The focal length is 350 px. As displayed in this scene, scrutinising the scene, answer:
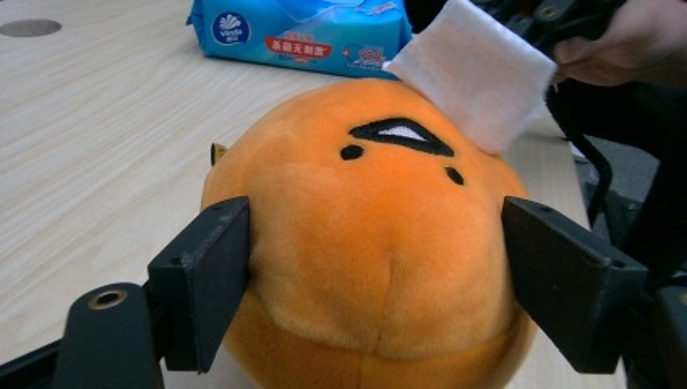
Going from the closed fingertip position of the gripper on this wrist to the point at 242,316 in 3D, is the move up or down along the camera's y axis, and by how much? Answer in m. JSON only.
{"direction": "down", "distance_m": 0.022}

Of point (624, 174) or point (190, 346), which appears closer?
point (190, 346)

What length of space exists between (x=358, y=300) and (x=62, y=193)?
208 millimetres

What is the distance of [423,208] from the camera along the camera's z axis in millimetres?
80

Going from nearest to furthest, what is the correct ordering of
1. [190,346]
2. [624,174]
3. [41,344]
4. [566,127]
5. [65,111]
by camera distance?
[190,346], [41,344], [65,111], [566,127], [624,174]

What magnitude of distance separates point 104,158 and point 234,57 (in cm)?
16.1

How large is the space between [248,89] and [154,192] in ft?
0.444

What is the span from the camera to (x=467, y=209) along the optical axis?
8.3 centimetres

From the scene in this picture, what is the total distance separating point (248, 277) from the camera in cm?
8.4

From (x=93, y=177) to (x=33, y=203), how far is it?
0.031 meters

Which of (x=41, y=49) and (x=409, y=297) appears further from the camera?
(x=41, y=49)

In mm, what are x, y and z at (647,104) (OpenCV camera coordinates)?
(278, -83, 320)

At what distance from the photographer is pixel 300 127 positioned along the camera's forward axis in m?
0.096

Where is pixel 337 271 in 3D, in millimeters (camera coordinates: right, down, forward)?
(-1, 16, 74)

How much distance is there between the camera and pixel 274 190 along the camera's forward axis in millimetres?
85

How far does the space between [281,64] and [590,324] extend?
0.325 metres

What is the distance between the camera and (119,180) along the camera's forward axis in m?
0.211

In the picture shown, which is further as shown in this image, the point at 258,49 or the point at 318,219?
the point at 258,49

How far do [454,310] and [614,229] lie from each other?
1394 millimetres

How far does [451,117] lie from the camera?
0.422 feet

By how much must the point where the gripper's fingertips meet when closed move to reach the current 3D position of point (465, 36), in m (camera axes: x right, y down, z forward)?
(0.030, -0.059, 0.001)

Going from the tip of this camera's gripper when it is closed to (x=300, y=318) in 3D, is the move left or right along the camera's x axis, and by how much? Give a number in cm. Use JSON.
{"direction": "left", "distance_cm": 1.9}

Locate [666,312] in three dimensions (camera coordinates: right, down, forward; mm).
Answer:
(49, 18, 53)

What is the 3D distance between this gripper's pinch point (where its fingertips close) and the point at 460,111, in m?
0.053

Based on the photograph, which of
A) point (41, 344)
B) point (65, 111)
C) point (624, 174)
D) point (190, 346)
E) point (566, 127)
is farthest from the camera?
point (624, 174)

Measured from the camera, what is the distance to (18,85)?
0.887 ft

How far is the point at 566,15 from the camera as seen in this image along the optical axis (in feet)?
0.465
